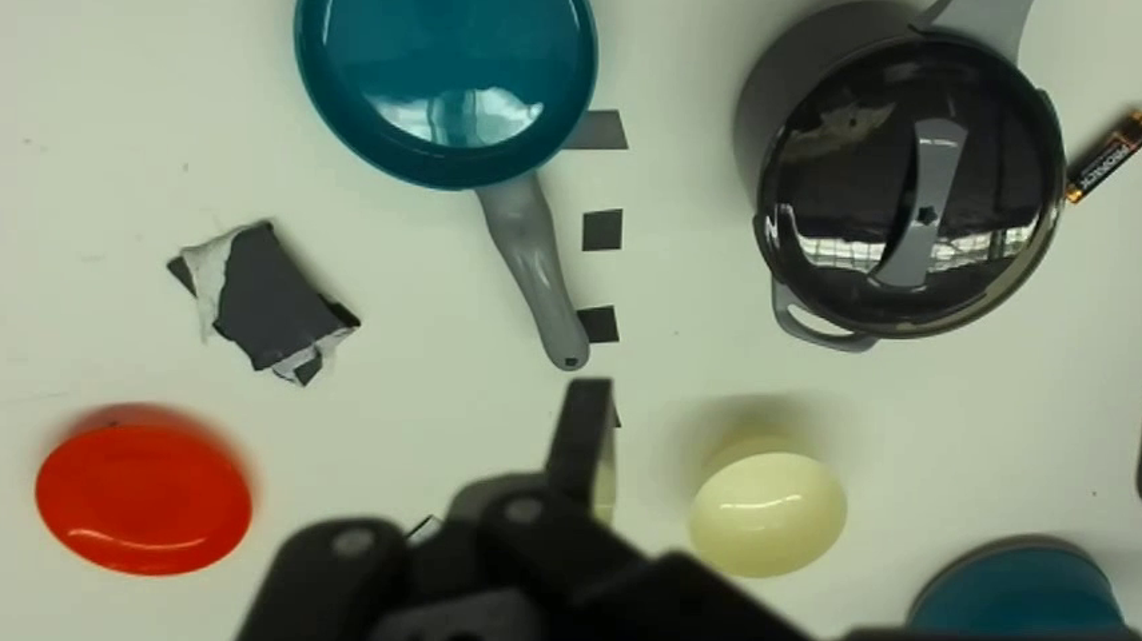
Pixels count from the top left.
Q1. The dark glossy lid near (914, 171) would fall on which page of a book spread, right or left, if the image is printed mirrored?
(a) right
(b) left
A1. b

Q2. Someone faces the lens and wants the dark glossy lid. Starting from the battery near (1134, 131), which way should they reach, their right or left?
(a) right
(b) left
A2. a

